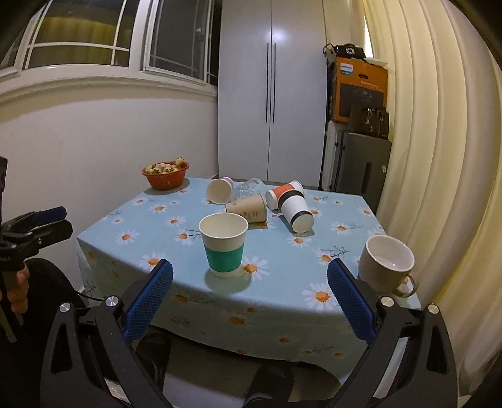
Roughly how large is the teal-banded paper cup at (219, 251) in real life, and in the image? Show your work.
True span ≈ 10.6 cm
Edge pixels: (216, 275), (225, 212)
Apparent span = √((225 − 216)² + (275 − 212)²) = 64 px
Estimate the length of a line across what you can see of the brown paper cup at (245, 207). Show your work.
True span ≈ 5.6 cm
Edge pixels: (243, 198), (249, 222)
Apparent span = √((249 − 243)² + (222 − 198)²) = 25 px
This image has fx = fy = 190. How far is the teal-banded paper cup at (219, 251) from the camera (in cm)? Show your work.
Depth = focal length × true span / apparent span = 190 × 10.6 / 64 = 31.5 cm
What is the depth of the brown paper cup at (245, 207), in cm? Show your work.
Depth = focal length × true span / apparent span = 190 × 5.6 / 25 = 42.6 cm
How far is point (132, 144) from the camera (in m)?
0.833
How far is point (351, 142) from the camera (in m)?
1.083
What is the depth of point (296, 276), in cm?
31.2
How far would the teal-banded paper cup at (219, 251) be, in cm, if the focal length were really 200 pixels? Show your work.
Depth = focal length × true span / apparent span = 200 × 10.6 / 64 = 33.1 cm
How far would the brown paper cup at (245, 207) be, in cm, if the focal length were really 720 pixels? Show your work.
Depth = focal length × true span / apparent span = 720 × 5.6 / 25 = 161.3 cm
